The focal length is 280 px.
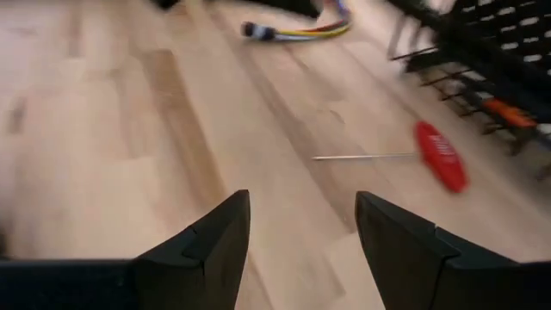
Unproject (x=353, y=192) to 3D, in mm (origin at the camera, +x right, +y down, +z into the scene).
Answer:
(58, 28, 216)

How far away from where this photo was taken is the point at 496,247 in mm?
198

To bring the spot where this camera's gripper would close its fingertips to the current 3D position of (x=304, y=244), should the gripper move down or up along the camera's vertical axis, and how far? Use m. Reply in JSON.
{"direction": "down", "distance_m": 0.039}

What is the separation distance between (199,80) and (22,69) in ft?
0.56

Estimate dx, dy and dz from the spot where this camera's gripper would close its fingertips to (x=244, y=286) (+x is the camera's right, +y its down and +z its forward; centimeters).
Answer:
(-3.0, 5.8, 5.4)

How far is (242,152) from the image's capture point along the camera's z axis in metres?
0.23

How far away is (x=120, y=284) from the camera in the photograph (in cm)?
3.5

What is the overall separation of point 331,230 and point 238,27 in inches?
12.19

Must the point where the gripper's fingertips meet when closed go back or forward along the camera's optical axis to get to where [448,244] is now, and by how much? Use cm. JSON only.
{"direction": "back", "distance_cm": 4.5}

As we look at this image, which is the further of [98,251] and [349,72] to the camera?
[349,72]

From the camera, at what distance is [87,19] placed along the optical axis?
352 mm

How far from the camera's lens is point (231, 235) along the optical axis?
77 mm

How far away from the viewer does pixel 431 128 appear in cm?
25.8

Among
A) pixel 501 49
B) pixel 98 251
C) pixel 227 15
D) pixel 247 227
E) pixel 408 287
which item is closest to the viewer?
pixel 408 287

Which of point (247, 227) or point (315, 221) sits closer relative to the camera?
point (247, 227)

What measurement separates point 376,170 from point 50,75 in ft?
1.06

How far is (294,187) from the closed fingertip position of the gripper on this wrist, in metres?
0.10

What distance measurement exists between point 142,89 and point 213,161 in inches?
4.63

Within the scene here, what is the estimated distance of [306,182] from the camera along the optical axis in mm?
218

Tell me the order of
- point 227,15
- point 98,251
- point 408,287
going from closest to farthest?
point 408,287, point 98,251, point 227,15

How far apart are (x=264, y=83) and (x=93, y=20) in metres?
0.25

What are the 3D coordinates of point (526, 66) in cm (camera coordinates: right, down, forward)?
(25.6, -9.3, 28.4)

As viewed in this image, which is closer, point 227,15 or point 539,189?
point 539,189

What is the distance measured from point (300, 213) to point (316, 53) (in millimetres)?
236

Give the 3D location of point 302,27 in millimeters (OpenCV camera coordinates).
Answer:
(35, -189, 404)

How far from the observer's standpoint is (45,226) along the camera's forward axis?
173 millimetres

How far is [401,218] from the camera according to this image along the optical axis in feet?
0.26
